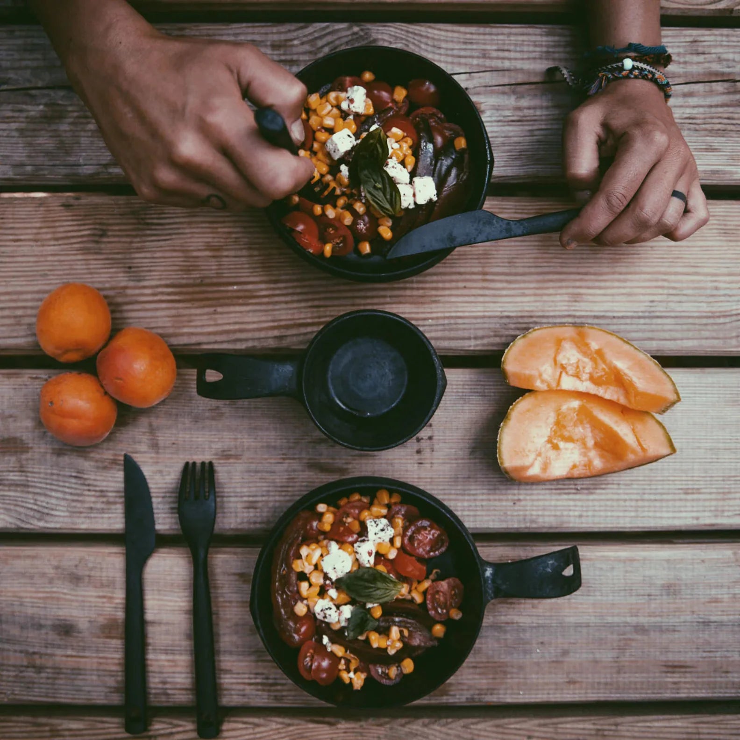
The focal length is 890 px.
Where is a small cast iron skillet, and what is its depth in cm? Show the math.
Position in the image: (449, 565)
Edges: (254, 620), (580, 569)
Apparent span = √((580 - 254)² + (620 - 569)²) = 330 px
Real span ≈ 23.5 cm
Distance from the camera = focal length × real span / apparent span = 890 × 23.5 / 330 = 63.4 cm
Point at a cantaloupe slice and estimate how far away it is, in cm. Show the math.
Position in the image: (576, 437)
Edges: (499, 438), (670, 437)
Apparent span = √((670 - 499)² + (438 - 437)²) = 171 px
Real span ≈ 12.3 cm
Distance from the camera = focal length × real span / apparent span = 890 × 12.3 / 171 = 64.0 cm
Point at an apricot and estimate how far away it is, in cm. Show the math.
Position in the image: (73, 323)
Edges: (56, 359), (88, 286)
Apparent span = √((88 - 56)² + (359 - 286)²) = 80 px
Real span ≈ 5.7 cm
Distance from the camera = focal length × real span / apparent span = 890 × 5.7 / 80 = 63.4 cm
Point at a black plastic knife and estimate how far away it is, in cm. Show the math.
Position in the image: (135, 590)
Edges: (135, 462), (135, 732)
Apparent span = 732 - 462 = 270 px
Real span ≈ 20.2 cm
Distance from the camera = focal length × real span / apparent span = 890 × 20.2 / 270 = 66.6 cm
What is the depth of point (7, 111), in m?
0.672
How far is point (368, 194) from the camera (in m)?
0.600
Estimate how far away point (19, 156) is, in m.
0.672
